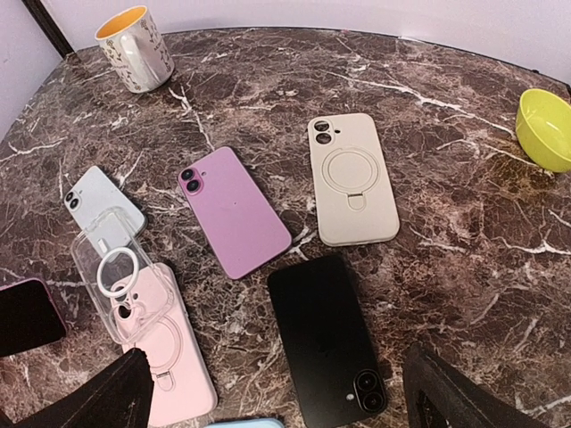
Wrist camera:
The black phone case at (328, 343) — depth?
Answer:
Its depth is about 9.2 in.
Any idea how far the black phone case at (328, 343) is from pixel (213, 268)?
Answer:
5.0 in
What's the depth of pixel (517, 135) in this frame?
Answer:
11.1 in from the camera.
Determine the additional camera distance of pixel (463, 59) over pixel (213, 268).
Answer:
About 3.3 in further away.
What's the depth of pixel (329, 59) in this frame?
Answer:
About 15.6 in.
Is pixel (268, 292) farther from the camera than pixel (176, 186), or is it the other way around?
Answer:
Pixel (176, 186) is further away.
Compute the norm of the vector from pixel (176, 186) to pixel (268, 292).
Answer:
Around 6.4 in.
